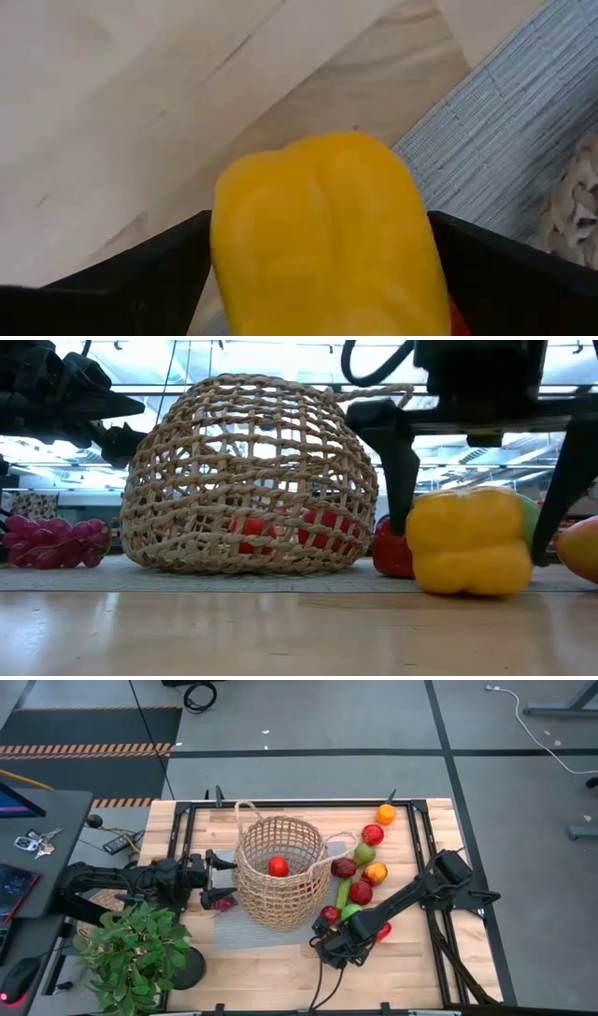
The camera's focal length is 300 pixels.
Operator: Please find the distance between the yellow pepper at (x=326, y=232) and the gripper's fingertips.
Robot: 2.5 centimeters.
